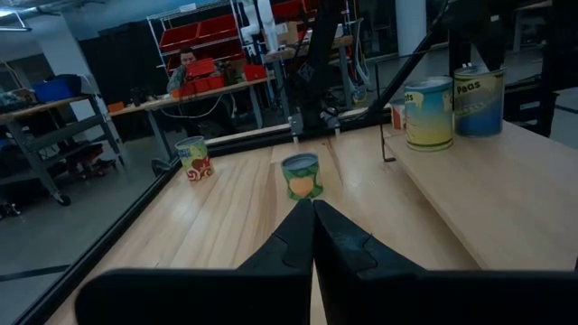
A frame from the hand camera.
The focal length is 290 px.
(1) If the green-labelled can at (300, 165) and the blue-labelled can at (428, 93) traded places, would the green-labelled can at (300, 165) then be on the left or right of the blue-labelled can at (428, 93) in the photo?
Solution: right
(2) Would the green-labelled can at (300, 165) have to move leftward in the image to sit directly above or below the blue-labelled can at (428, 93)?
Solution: no
